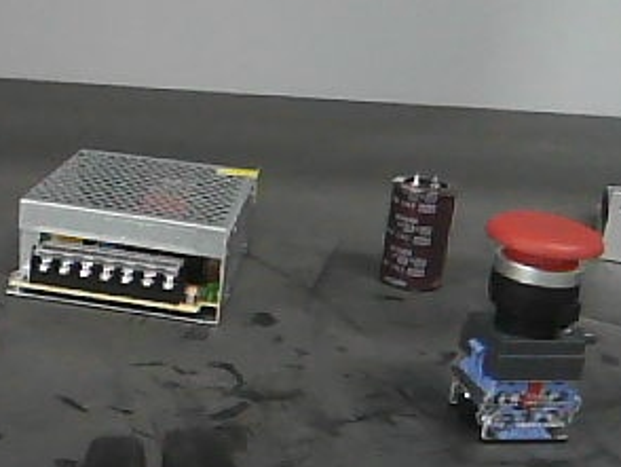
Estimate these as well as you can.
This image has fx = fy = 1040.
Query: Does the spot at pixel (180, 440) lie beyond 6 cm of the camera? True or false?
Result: True.
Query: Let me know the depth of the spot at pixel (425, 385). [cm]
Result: The camera is 42.5 cm from the spot at pixel (425, 385).
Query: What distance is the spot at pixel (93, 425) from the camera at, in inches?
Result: The spot at pixel (93, 425) sits about 14.0 in away.
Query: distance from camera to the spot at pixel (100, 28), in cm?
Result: The spot at pixel (100, 28) sits about 93.8 cm away.
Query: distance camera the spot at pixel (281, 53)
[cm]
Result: Somewhere near 97.4 cm.
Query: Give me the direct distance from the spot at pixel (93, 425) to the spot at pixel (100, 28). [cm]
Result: They're about 64.6 cm apart.
